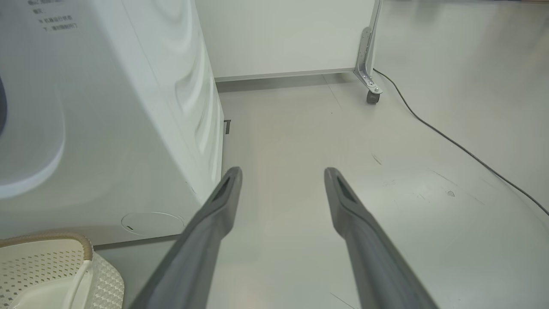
Prompt: I need to know: is the surface at 76,159 nearer the camera than the surface at 314,158 is?
Options: No | Yes
Response: Yes

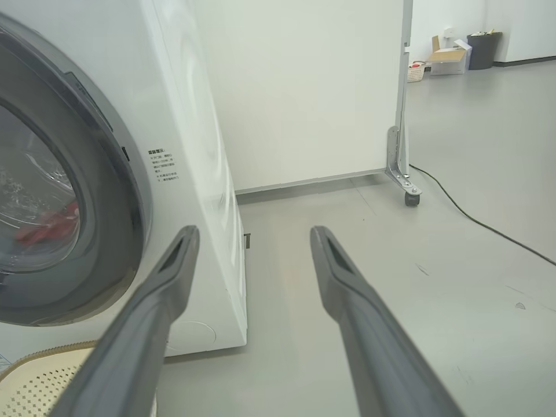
Prompt: I need to know: is the surface at 428,266 nearer the camera than the surface at 154,108 is?
Options: No | Yes
Response: No

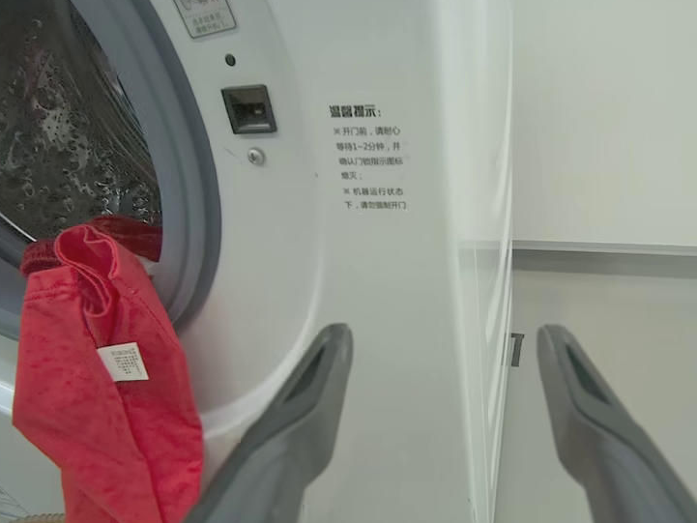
Prompt: I need to know: is the surface at 336,274 nearer the camera than the surface at 576,36 is?
Options: No | Yes
Response: Yes

